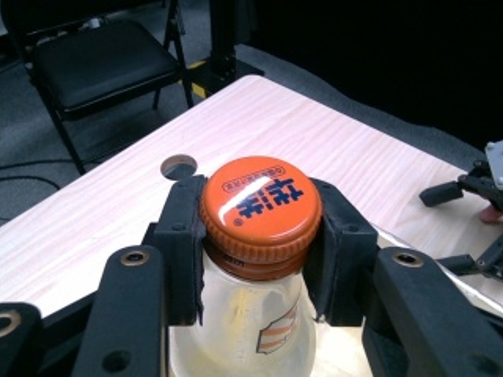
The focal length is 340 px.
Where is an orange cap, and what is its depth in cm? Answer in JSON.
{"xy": [261, 208], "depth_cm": 8.4}
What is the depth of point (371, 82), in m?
1.33
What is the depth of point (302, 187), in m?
0.09
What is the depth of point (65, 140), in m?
1.04
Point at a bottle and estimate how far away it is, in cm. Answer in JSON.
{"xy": [252, 340], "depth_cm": 9.9}
